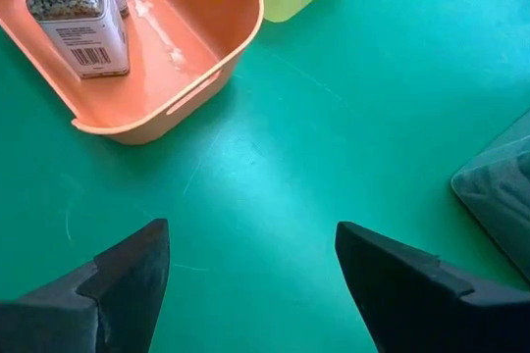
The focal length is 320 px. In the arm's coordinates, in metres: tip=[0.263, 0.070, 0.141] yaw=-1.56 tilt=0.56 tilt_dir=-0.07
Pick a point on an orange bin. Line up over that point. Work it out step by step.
Orange bin: at (189, 34)
Going straight down, the gripper lands at: (230, 237)
Error right in the image ~ -0.036 m
Error up in the image ~ 0.173 m
Image right, in the arm's axes = (cos(yaw), sin(yaw)) = (cos(-1.56), sin(-1.56)) = (0.011, -1.000)
Image up, in the arm's axes = (-sin(yaw), cos(yaw)) = (1.000, 0.011)
Move = error right * image right + error up * image up = -0.036 * (0.011, -1.000) + 0.173 * (1.000, 0.011) = (0.173, 0.038) m
New position = tip + move = (0.263, 0.070) + (0.173, 0.038) = (0.436, 0.108) m
Length of the move = sqrt(0.173**2 + 0.038**2) = 0.177 m
Lined up before the move (within 0.02 m)? 0.177 >= 0.02, so no
